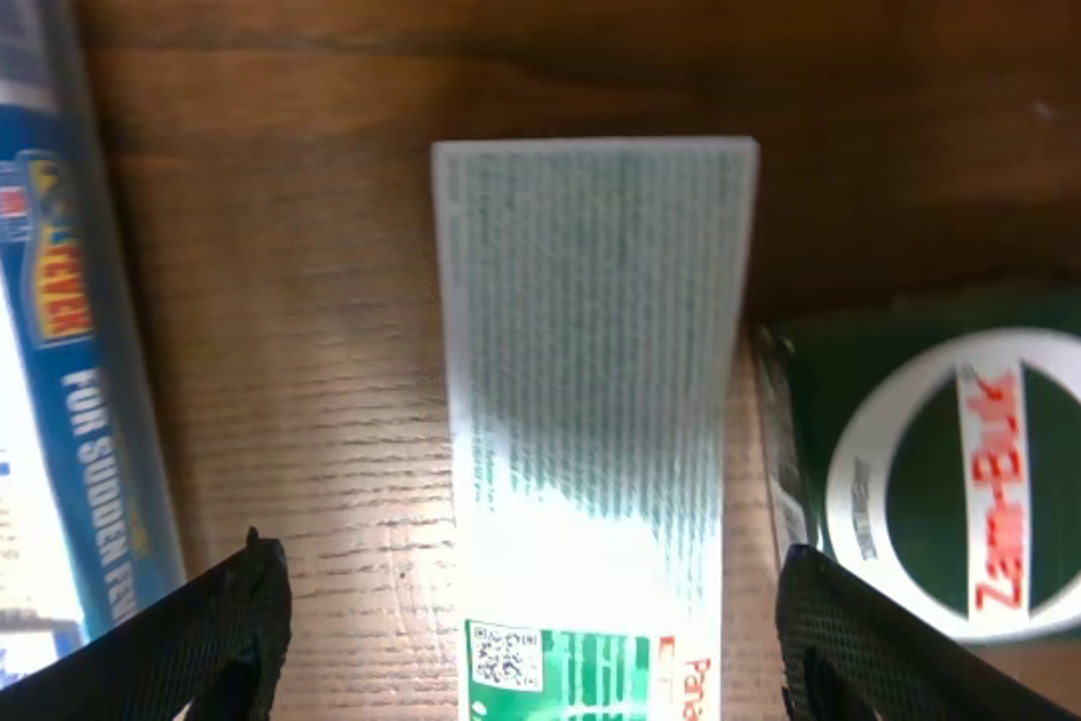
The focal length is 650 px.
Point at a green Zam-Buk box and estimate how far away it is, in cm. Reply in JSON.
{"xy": [971, 429], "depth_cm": 10.7}
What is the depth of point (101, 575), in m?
0.12
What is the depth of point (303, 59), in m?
0.13
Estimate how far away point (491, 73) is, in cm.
12.4
